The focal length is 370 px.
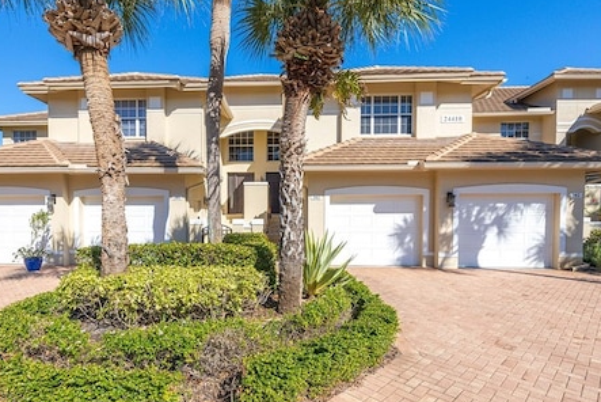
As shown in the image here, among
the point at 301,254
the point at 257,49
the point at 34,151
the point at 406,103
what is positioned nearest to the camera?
the point at 301,254

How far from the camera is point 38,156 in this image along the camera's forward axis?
12247 millimetres

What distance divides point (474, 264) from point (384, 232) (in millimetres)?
3062

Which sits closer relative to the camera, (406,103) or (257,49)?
(257,49)

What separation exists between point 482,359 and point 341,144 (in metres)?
10.2

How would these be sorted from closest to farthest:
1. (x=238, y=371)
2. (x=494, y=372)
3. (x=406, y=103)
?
(x=238, y=371) < (x=494, y=372) < (x=406, y=103)

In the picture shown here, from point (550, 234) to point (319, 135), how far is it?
882 cm

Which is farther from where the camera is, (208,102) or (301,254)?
(208,102)

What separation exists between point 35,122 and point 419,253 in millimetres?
20772

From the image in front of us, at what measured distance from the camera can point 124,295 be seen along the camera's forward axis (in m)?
5.35

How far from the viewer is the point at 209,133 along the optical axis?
10.2 m

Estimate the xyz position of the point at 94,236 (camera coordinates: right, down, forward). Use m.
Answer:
(-7.77, 1.36, 12.99)

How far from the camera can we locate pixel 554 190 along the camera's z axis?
41.9 feet

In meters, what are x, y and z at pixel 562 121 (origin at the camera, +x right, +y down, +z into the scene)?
(13.82, -4.10, 21.60)

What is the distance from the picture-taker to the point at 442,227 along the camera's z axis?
42.2ft

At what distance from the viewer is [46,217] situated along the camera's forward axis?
1204 cm

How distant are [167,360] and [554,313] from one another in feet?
25.0

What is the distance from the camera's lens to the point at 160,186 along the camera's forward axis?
504 inches

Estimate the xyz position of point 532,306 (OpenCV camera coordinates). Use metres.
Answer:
(4.92, 2.30, 8.26)

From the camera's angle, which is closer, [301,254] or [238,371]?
[238,371]

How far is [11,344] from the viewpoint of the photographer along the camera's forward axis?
4009 mm

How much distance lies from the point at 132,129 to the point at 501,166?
44.1 feet

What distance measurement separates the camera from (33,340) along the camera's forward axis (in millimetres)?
4020
